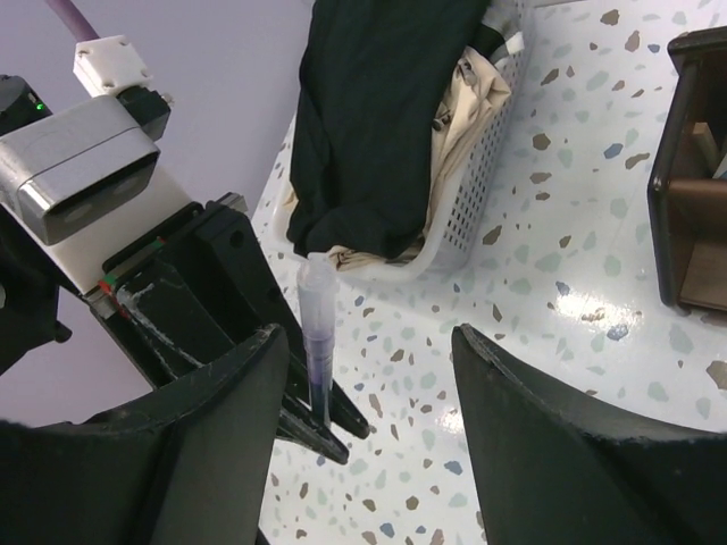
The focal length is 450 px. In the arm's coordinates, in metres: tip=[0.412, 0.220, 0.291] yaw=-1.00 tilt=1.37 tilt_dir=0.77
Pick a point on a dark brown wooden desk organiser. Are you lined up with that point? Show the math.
Dark brown wooden desk organiser: at (687, 201)
Spot straight below the gripper: (624, 409)
Gap right in the picture ≈ 0.085 m
Gap up in the picture ≈ 0.086 m
Picture right, in the arm's axes = (cos(yaw), sin(yaw)) = (cos(-1.00), sin(-1.00)) = (0.540, -0.841)
Picture up, in the arm's axes = (-sin(yaw), cos(yaw)) = (0.841, 0.540)
Move = gap right · picture right + gap up · picture up = 0.085 · (0.540, -0.841) + 0.086 · (0.841, 0.540) = (0.118, -0.025) m
Goal = tip + move = (0.412, 0.220) + (0.118, -0.025) = (0.530, 0.195) m
Distance to move = √(0.118² + (-0.025)²) = 0.121 m
Lined up (within 0.02 m)? 0.121 ≥ 0.02, so no
